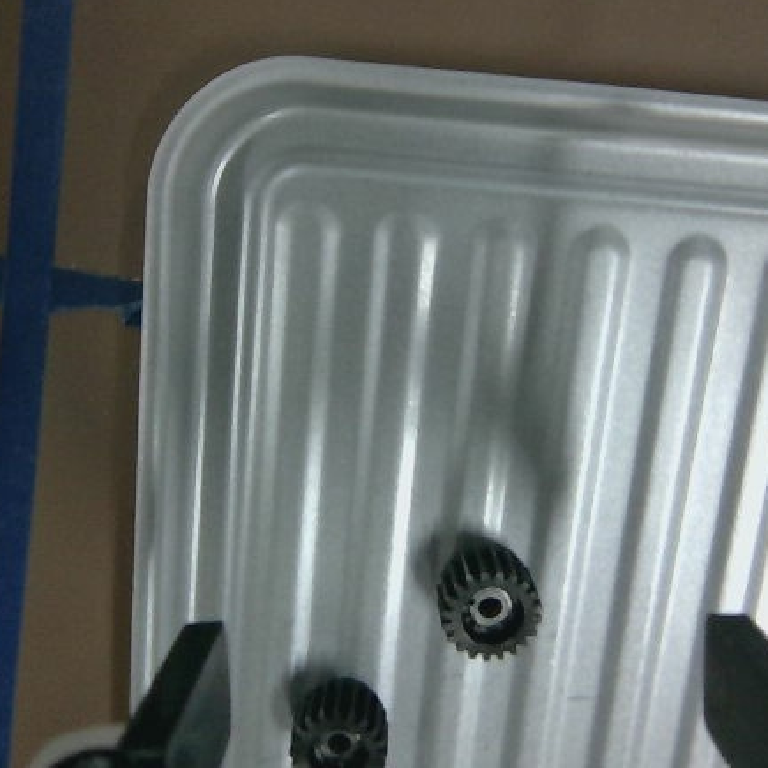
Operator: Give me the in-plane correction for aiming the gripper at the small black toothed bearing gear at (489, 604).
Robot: 0.007 meters right; 0.002 meters up
